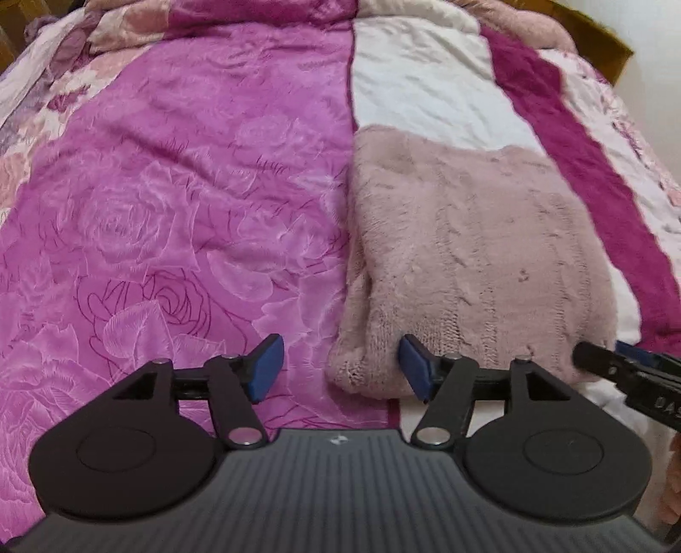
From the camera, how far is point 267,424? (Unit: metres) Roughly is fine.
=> 0.17 metres
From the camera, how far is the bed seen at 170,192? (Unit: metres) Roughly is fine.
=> 0.24 metres
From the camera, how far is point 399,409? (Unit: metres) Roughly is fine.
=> 0.19 metres
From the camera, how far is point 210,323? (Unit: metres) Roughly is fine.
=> 0.20 metres
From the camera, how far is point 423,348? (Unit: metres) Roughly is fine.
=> 0.13 metres
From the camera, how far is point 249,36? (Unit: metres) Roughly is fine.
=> 0.46 metres
